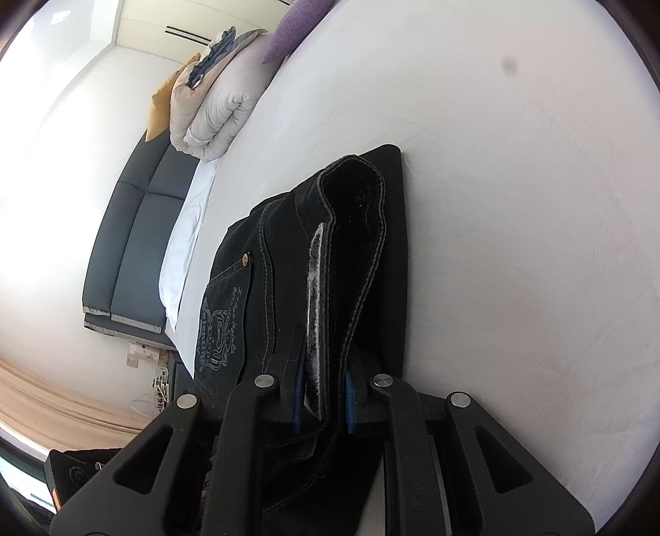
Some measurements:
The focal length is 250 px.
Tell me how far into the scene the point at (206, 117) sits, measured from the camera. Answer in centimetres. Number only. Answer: 107.8
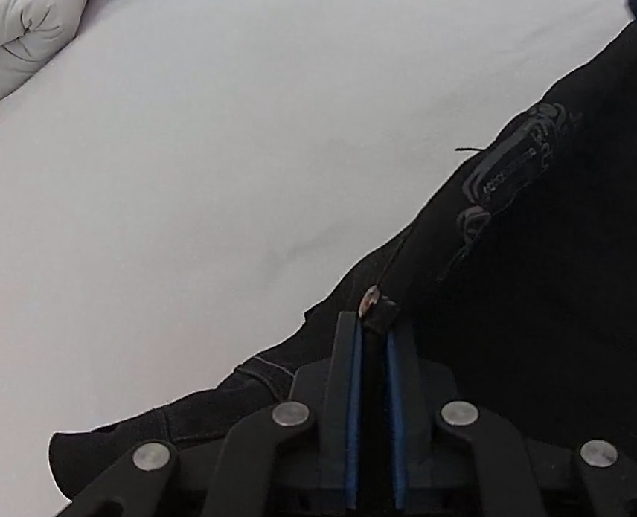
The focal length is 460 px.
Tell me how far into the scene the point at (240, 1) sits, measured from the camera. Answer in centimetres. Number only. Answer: 51.1
